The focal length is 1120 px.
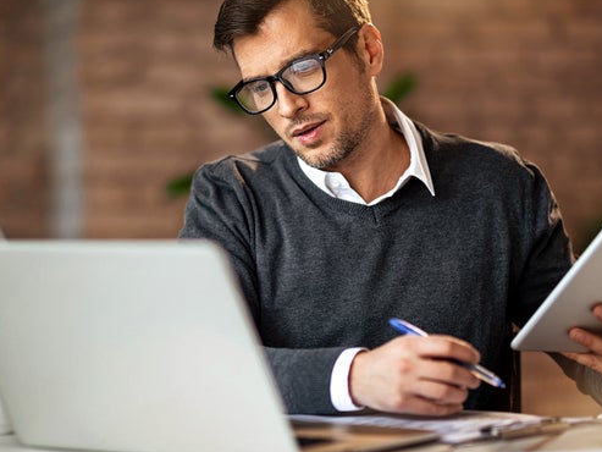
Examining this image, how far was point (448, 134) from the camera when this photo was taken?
198cm

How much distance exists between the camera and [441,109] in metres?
4.07

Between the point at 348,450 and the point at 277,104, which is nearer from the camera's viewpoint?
the point at 348,450

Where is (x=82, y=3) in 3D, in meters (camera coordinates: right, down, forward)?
(-0.78, -0.80, 4.03)

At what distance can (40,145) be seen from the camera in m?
4.30

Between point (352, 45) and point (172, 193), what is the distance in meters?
1.87

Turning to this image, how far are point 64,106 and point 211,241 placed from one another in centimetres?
260

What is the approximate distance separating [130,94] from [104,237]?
0.52m

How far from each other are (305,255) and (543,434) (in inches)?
24.2

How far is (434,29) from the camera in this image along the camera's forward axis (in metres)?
4.08

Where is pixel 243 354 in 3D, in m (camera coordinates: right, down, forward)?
(-0.05, 0.12, 1.00)

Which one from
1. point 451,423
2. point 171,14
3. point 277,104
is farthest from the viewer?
point 171,14

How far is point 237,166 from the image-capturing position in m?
1.84

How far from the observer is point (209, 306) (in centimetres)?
100

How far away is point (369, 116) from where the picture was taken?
1.86 metres

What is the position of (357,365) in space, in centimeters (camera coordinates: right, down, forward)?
(7, 16, 132)

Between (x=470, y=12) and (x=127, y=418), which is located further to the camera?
(x=470, y=12)

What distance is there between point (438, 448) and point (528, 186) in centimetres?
83

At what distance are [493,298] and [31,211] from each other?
2.82 meters

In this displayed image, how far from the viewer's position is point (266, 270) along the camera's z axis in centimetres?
174

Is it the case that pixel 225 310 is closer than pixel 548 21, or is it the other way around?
pixel 225 310

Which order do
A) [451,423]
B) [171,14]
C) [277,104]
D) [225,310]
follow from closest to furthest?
[225,310] → [451,423] → [277,104] → [171,14]

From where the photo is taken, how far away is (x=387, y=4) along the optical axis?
4.02 metres
